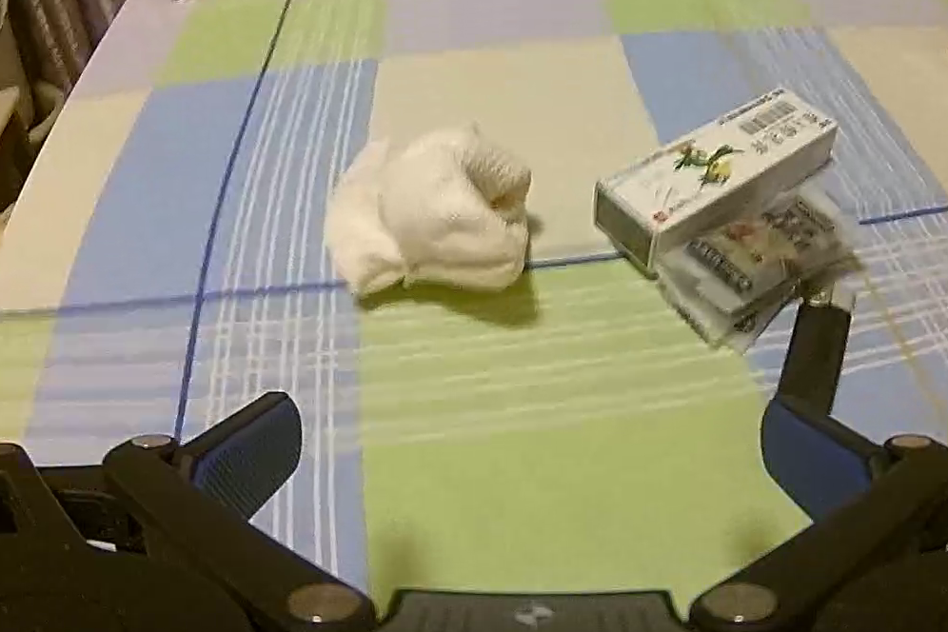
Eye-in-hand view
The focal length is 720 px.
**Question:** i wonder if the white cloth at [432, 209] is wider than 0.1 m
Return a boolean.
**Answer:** False

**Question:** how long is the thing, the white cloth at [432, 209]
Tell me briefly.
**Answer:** The estimated length of the white cloth at [432, 209] is 0.082 m.

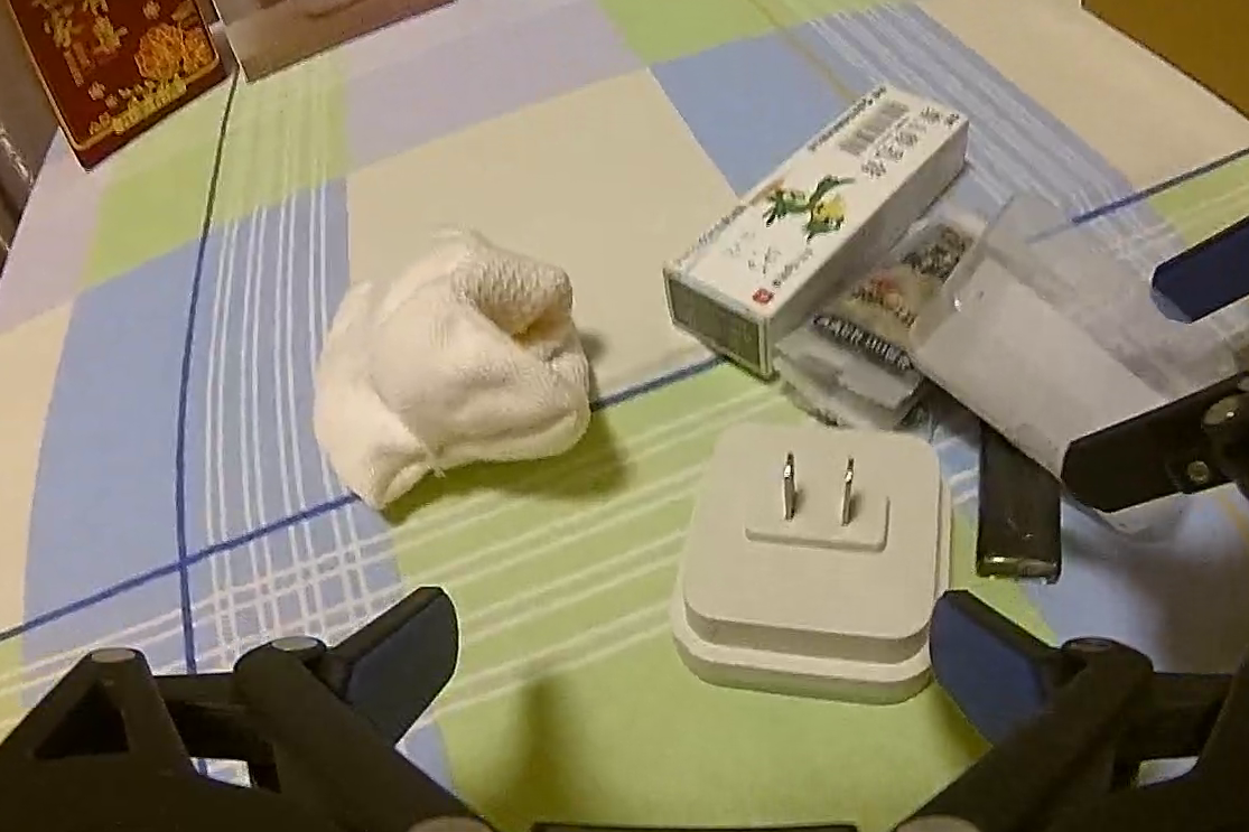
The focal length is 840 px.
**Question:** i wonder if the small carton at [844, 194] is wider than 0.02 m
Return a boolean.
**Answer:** True

